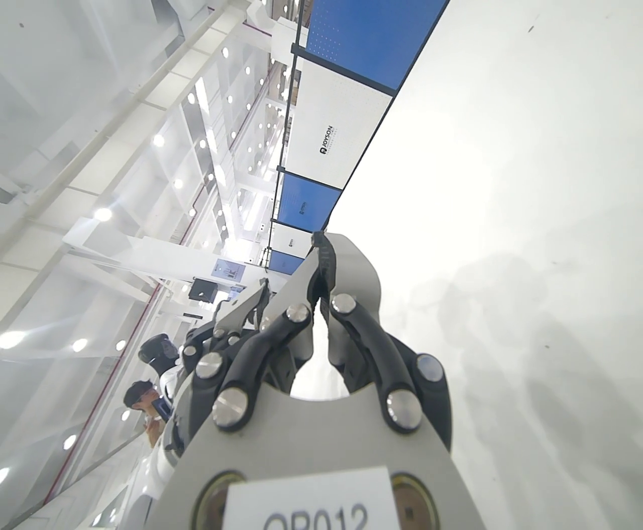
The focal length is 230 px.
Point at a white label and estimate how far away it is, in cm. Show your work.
Pixel: (342, 499)
Edge pixels: (227, 498), (393, 498)
Size in the image = 393 - 227 = 166 px
Physical size ~ 3.4 cm
Depth = focal length * physical size / size in the image = 230 * 3.4 / 166 = 4.7 cm
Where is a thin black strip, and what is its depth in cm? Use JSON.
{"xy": [298, 50], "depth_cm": 178.5}
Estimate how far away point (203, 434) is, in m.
0.06
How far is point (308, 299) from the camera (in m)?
0.10
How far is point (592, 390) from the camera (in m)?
0.07
